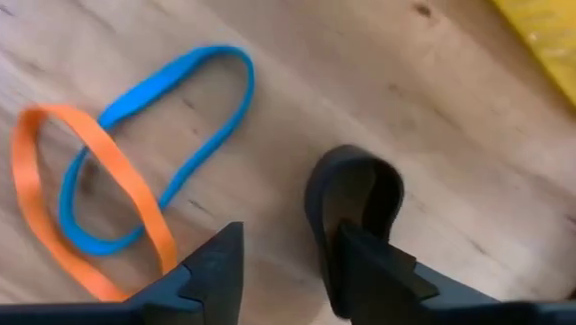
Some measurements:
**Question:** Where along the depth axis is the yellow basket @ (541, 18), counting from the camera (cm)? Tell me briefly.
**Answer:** Somewhere near 10.1 cm.

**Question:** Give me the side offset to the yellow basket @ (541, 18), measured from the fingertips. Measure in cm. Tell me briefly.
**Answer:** Probably 7.7 cm right.

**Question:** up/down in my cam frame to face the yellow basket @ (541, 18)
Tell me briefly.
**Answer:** Direction: up.

